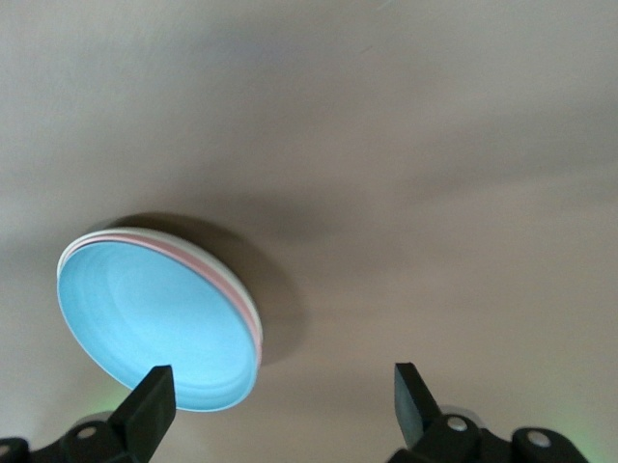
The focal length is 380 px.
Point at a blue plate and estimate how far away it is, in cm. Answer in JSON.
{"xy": [138, 309], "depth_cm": 35.6}
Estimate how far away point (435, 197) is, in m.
0.257
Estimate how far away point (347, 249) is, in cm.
29.6
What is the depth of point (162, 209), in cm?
30.7
